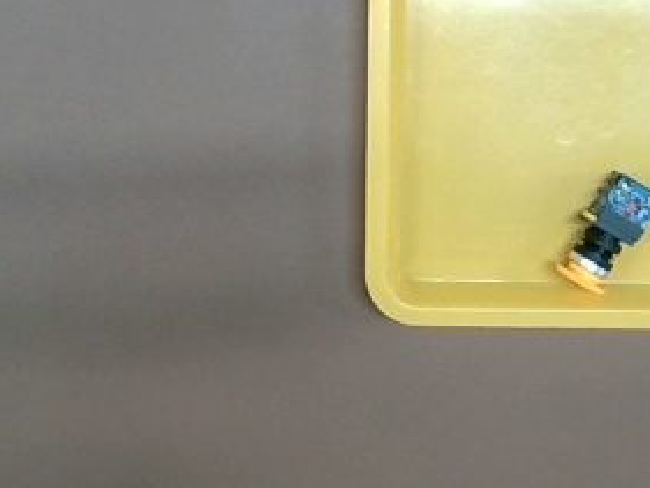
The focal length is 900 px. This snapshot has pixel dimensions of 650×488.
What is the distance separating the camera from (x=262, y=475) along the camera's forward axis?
0.680 metres

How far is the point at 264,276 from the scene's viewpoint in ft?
2.107

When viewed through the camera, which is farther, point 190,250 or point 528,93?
point 190,250

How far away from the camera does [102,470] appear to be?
27.02 inches

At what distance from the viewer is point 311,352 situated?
654 mm

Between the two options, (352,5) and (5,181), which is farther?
(5,181)

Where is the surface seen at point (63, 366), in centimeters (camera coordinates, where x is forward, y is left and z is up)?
(66.8, 19.1, -9.0)

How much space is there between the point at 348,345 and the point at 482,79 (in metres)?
0.212

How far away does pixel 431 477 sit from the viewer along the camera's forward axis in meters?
0.672

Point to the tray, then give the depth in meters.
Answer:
(503, 126), 0.608 meters

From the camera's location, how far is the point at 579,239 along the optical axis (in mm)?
622

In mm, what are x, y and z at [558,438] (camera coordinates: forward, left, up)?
(659, -173, -144)

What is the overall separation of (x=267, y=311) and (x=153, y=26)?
0.698 feet

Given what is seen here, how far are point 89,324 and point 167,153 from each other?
140 mm

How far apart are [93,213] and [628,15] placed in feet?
1.286

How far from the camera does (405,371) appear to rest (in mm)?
653

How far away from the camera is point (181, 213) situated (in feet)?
2.084
